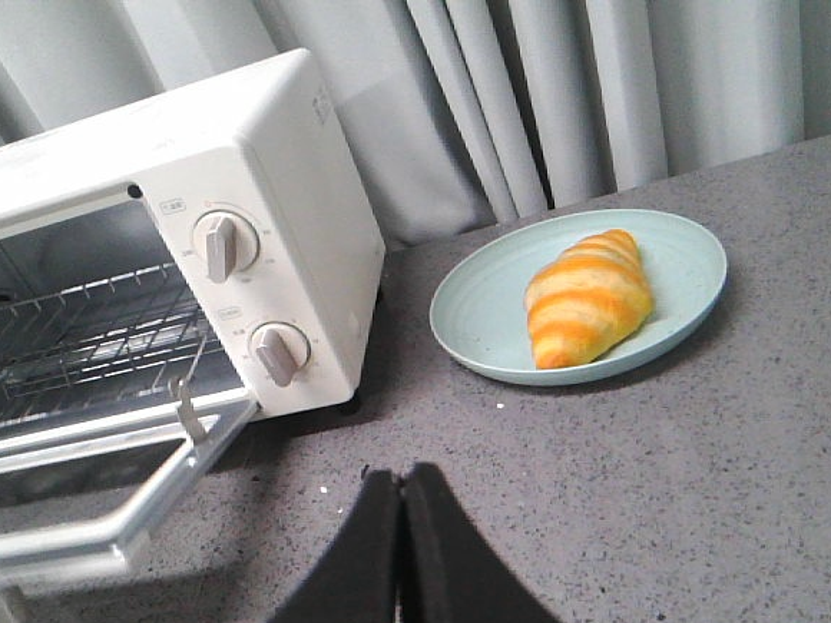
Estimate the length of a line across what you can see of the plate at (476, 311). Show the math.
Real size ≈ 19.7 cm
Edge pixels: (431, 328), (725, 269)
Size in the image = √((725 − 431)² + (328 − 269)²) = 300 px
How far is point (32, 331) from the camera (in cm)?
63.0
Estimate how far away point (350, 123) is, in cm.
65.2
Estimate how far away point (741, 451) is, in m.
0.36
